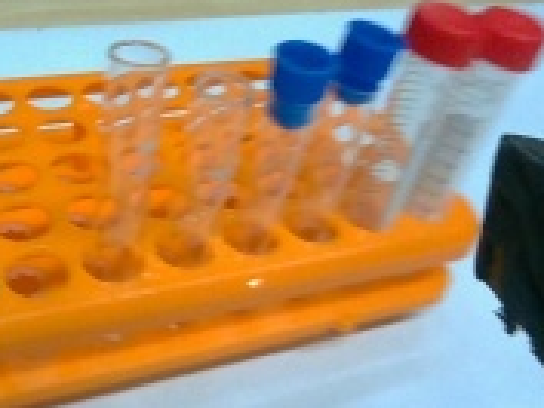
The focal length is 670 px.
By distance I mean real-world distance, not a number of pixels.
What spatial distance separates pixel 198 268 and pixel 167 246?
13mm

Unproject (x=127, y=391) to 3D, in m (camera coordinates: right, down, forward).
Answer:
(-0.047, 0.061, 0.217)

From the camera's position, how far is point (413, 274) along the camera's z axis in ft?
0.82

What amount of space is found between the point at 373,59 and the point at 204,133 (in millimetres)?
49

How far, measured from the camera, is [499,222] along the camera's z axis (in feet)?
0.32

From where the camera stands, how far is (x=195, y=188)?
0.19 metres

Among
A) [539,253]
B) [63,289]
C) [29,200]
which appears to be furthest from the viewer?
[29,200]

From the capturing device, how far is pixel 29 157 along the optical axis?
222 mm

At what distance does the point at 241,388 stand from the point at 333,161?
0.08 meters

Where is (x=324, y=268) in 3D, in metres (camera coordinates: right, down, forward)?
(0.016, 0.020, 0.218)

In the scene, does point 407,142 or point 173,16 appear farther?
point 173,16

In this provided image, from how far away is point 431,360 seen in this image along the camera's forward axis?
0.26 metres

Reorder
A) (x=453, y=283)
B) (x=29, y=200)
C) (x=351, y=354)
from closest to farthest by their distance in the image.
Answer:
(x=29, y=200), (x=351, y=354), (x=453, y=283)

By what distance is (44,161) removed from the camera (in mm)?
222

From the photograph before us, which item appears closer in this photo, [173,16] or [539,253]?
[539,253]

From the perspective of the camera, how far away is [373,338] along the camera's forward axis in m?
0.26

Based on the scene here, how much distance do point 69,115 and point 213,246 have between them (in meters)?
0.08

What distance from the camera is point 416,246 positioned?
0.23 m

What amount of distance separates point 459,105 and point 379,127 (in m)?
0.03

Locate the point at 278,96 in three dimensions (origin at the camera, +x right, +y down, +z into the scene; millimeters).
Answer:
(1, -28, 172)

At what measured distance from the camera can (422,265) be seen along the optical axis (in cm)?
24.0

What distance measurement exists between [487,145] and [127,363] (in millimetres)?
252
